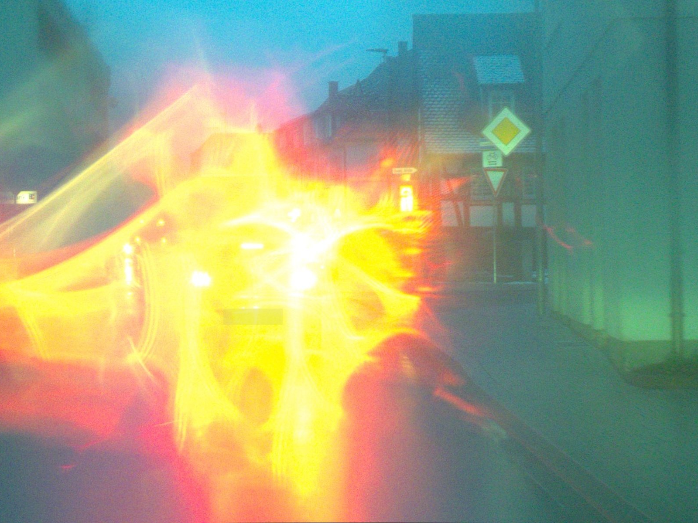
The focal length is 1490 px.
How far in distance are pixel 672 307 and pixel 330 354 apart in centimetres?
498

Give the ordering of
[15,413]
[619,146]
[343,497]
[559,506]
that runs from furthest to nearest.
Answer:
[15,413] → [559,506] → [619,146] → [343,497]

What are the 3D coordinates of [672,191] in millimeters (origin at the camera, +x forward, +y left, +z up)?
(13905, -3005, 641)

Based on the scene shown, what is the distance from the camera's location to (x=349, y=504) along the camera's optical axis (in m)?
8.21

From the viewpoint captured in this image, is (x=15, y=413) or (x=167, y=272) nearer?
(x=167, y=272)

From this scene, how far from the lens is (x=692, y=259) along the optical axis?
1389 cm

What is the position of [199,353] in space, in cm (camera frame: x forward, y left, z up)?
(1754, 175, -107)

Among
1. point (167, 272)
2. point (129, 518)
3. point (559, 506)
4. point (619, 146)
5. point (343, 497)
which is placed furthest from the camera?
point (559, 506)

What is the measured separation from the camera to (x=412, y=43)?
23.8 m

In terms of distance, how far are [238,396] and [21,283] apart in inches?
1120

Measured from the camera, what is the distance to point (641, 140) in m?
13.9

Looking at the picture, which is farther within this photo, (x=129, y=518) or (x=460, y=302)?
(x=460, y=302)

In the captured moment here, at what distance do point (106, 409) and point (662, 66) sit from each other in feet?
19.6

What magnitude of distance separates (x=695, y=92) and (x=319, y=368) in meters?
5.86

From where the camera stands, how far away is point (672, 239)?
45.7ft

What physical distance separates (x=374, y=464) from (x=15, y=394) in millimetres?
46112

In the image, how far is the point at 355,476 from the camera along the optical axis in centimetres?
912

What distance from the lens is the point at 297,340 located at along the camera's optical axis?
17634mm

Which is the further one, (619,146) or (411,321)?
(411,321)

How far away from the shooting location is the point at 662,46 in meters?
13.9

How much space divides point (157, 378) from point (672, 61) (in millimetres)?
7151

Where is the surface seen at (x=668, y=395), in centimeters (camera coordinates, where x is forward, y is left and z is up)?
(1342, -287, -119)

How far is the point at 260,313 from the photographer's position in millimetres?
17593
